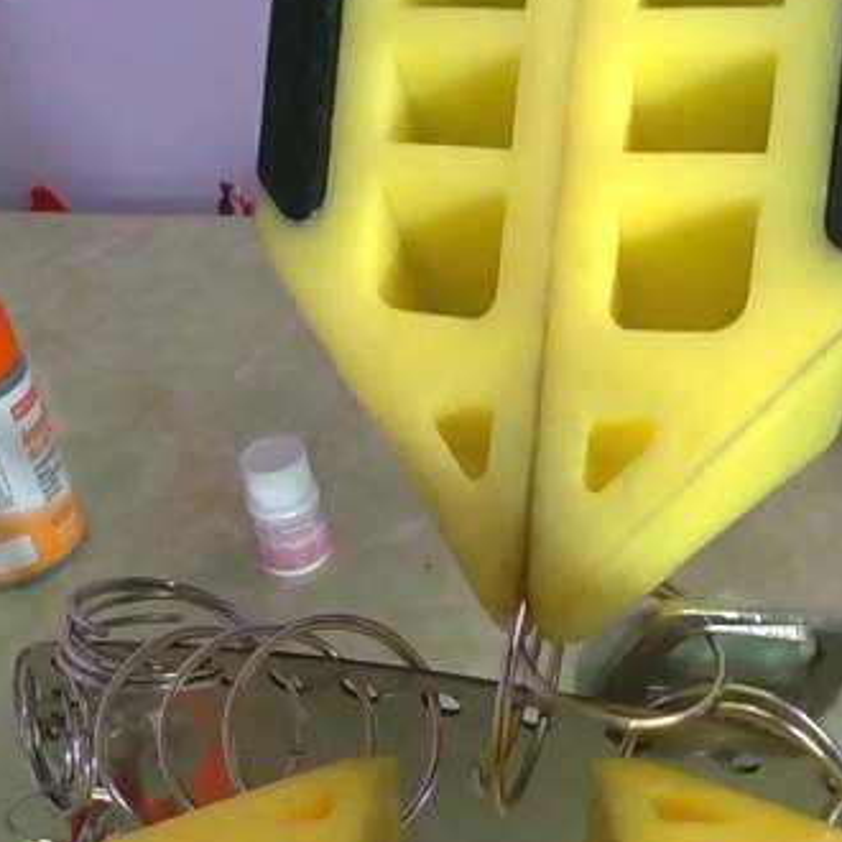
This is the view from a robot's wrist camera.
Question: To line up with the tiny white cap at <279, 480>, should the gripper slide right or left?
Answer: left

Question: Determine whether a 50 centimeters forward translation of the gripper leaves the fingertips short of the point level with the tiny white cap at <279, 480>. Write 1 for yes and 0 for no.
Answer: 0

